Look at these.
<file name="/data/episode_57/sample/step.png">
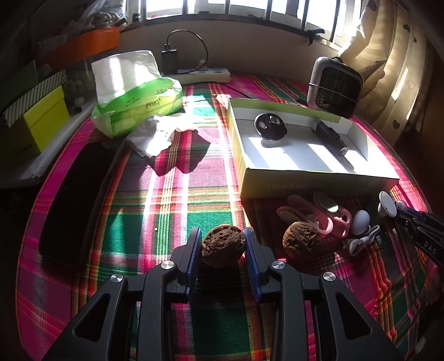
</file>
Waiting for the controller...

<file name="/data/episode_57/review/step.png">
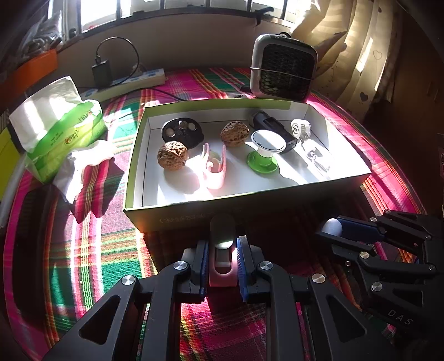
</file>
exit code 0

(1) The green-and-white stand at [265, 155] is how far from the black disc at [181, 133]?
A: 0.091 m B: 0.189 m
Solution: A
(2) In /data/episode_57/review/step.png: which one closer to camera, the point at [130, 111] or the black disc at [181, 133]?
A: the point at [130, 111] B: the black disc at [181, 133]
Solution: B
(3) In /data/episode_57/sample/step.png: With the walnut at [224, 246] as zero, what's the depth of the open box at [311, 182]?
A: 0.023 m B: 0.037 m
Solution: B
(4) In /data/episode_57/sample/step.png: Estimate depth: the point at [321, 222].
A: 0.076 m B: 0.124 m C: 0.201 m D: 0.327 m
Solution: B
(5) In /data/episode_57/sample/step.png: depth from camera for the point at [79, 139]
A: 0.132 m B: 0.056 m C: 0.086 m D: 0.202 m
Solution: D
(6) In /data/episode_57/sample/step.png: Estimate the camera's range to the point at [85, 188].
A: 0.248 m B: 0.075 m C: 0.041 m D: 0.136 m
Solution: D
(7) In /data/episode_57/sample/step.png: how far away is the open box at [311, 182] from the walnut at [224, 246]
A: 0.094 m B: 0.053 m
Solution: A
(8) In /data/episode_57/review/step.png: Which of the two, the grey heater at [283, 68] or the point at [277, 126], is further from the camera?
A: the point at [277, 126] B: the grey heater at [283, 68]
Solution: B
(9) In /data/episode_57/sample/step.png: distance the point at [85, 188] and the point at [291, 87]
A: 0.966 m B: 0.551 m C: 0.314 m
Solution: B
